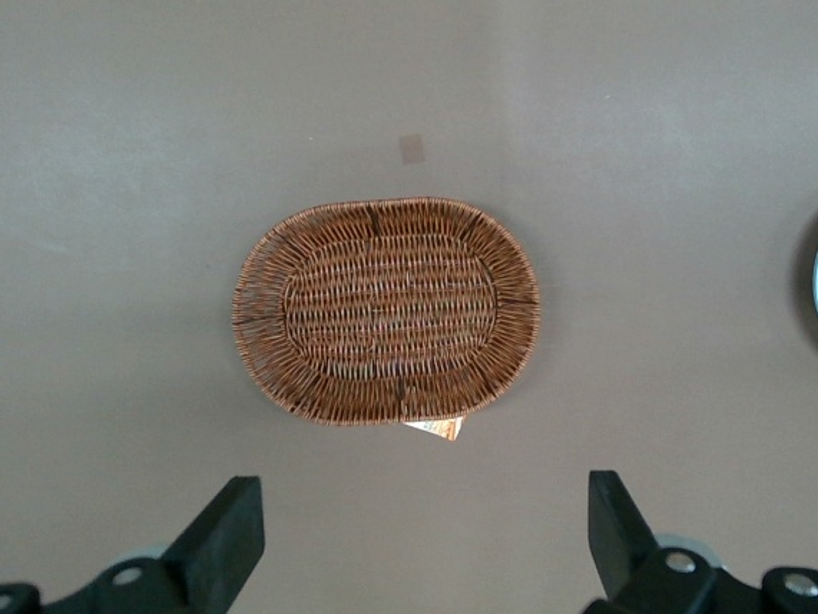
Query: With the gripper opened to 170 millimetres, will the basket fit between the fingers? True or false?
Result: False
